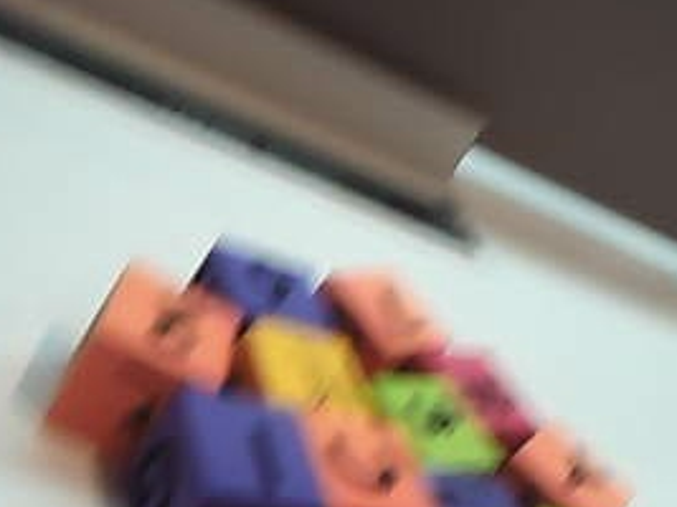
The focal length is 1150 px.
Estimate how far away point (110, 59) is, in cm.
72.1
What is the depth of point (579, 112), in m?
0.908
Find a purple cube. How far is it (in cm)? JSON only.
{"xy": [221, 475], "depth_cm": 38.3}
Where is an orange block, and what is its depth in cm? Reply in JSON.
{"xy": [548, 467], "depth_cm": 50.9}
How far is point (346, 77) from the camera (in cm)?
80.5
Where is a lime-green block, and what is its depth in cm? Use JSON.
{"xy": [437, 419], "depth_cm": 48.9}
